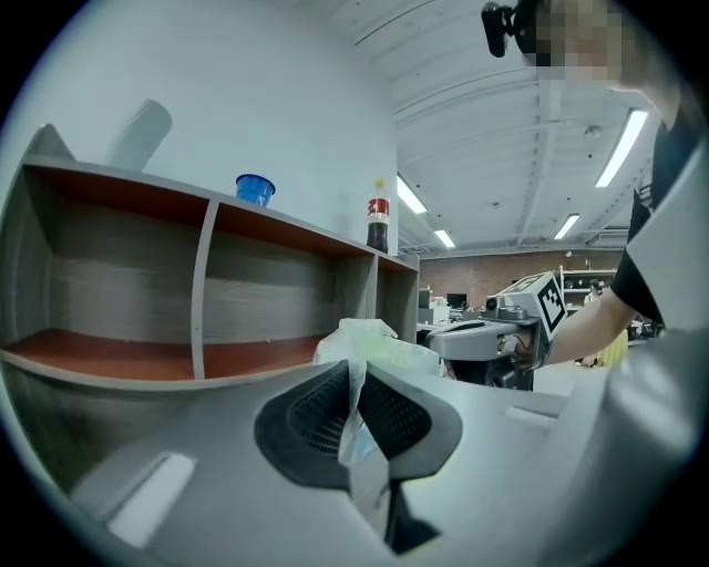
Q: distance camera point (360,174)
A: It's 0.544 m away.
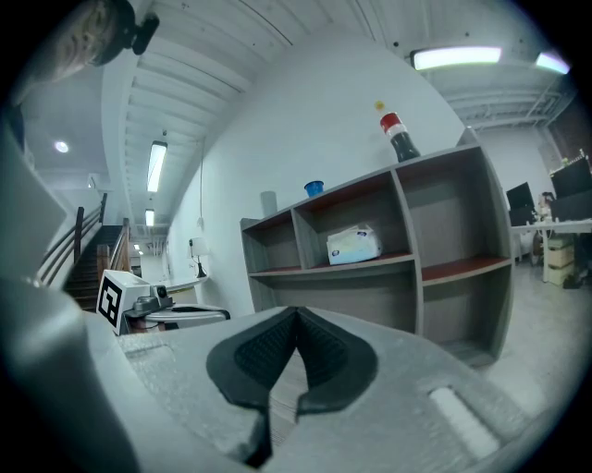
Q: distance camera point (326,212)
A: It's 0.521 m away.
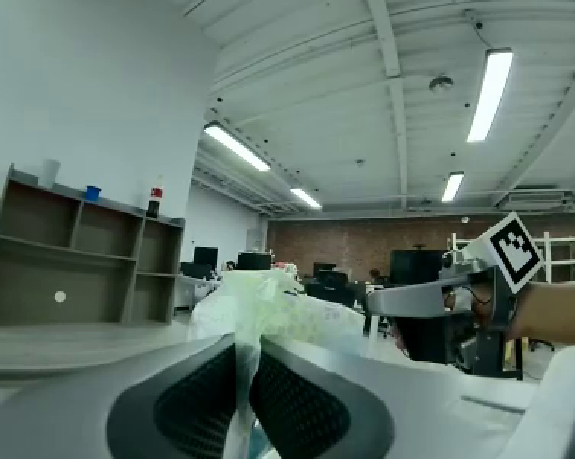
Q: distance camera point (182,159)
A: It's 1.338 m away.
